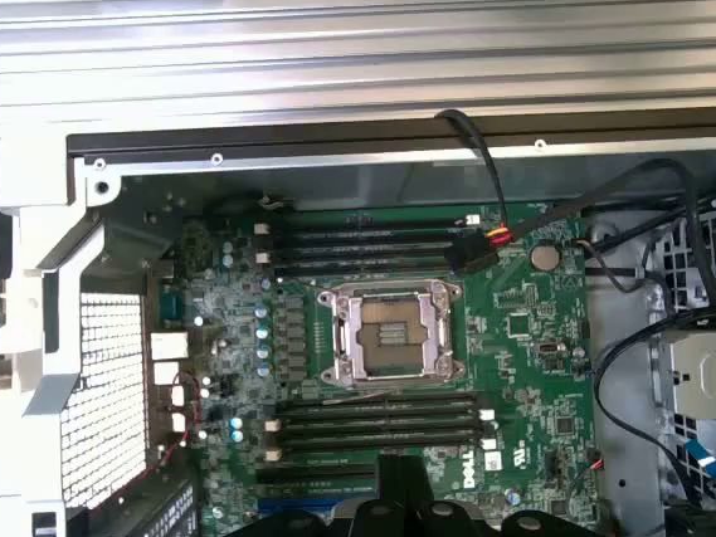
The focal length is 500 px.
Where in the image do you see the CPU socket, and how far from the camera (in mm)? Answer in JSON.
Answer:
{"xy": [388, 335], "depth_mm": 359}

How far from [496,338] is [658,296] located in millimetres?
130

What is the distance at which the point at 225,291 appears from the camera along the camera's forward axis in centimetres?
36.4

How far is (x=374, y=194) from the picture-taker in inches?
12.82

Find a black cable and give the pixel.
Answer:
[495,174]

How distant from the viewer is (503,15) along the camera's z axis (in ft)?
1.294

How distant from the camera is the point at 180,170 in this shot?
0.706ft

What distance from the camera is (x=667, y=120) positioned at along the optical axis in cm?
21.7

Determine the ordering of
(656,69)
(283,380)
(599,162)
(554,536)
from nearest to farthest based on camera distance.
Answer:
(554,536)
(599,162)
(283,380)
(656,69)

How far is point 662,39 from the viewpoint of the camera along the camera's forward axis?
39.1 cm

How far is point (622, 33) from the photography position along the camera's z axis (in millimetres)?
392

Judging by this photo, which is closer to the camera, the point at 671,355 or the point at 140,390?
the point at 671,355

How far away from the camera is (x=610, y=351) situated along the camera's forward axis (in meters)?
0.349

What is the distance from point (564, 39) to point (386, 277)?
237mm

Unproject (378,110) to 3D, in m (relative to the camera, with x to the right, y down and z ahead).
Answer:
(0.016, -0.123, 0.388)

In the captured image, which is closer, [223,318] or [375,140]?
[375,140]

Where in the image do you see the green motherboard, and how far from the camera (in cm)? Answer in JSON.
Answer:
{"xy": [526, 340], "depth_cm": 36.0}

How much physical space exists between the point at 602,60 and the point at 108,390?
0.421m

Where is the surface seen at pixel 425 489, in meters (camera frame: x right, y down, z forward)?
(0.017, 0.055, 0.121)

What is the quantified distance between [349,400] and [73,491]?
7.22 inches
